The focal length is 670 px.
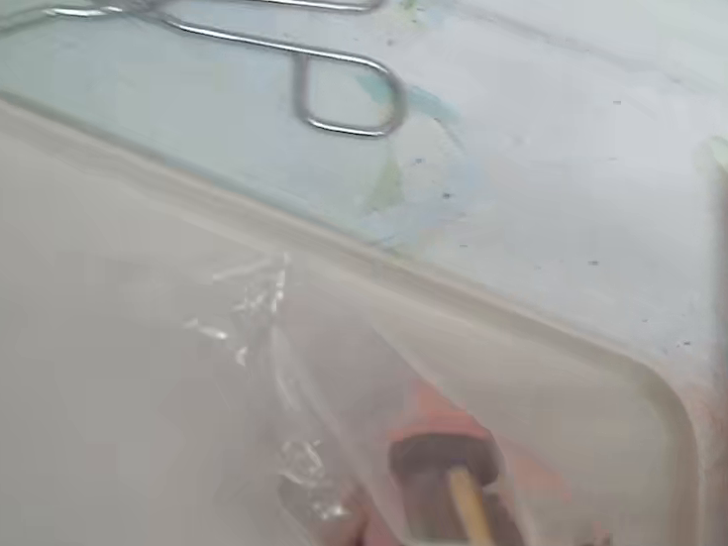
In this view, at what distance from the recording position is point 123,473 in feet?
0.742

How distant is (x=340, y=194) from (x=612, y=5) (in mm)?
212

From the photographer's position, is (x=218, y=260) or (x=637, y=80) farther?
(x=637, y=80)

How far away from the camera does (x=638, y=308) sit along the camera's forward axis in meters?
0.282

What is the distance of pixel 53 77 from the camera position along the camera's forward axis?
0.283m

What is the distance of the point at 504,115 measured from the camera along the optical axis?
12.42 inches

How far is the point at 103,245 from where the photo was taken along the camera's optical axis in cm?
25.5

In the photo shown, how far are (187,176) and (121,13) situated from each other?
0.081 m

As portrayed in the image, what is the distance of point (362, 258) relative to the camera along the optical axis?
266 mm

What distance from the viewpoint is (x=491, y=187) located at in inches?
11.67

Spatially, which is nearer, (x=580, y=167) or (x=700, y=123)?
(x=580, y=167)

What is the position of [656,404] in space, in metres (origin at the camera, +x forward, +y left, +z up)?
(0.259, -0.119, -0.052)

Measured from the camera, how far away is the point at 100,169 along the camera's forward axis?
264mm

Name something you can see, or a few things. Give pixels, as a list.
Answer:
- clear ziploc bag (353, 464)

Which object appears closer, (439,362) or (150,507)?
(150,507)

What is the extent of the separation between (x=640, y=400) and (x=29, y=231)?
22.0 centimetres

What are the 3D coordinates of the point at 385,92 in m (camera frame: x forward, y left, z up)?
(0.308, -0.012, 0.076)

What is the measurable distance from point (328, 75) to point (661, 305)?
0.581 feet
